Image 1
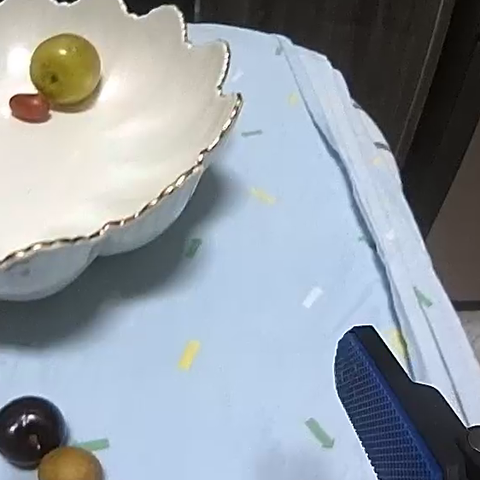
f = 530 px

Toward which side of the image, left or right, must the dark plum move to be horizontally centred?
right
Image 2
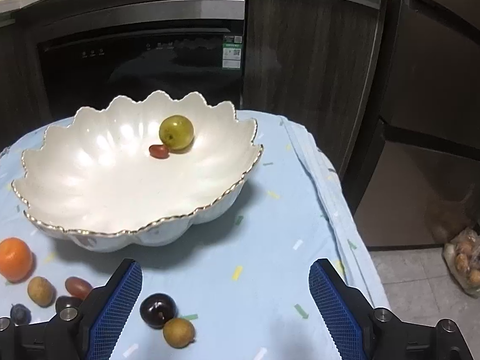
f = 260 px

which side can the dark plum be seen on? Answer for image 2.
left
